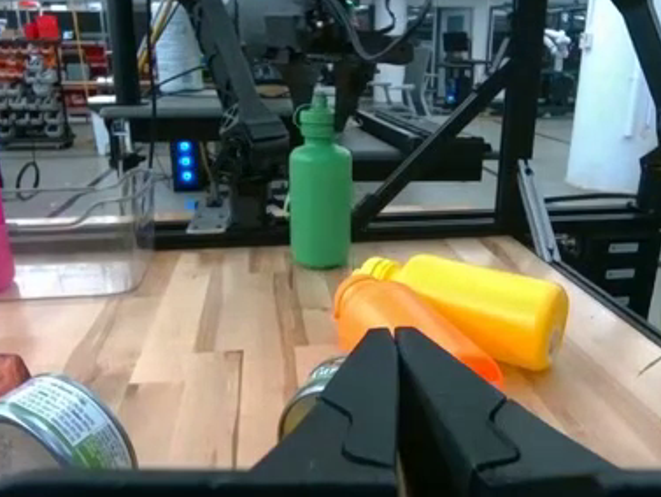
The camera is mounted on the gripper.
**Question:** Given the yellow bottle @ <483, 304> and the table @ <207, 324>, return the one farther from the camera.
**Answer:** The table

**Question:** Estimate depth: the green bottle @ <319, 187>.
**Answer:** 63.6 cm

**Question:** Of the point at <611, 97> and the point at <304, 215>, which lies nearer to the camera?
**Answer:** The point at <304, 215>

**Question:** Tell me how far into the scene the point at <600, 120> sits, measured from the camera.
**Answer:** 355.7 cm

**Question:** In terms of distance to the camera, which is greater: the point at <390, 324> or the point at <535, 188>?
**Answer:** The point at <535, 188>

**Question:** For this image, determine the depth of the point at <21, 41>.
**Answer:** 395.0 cm

**Question:** The point at <565, 387> — depth?
**Answer:** 43.4 cm

**Question:** Determine the distance from the green bottle @ <319, 187> to the table @ <207, 324>.
**Answer:** 19.8 cm

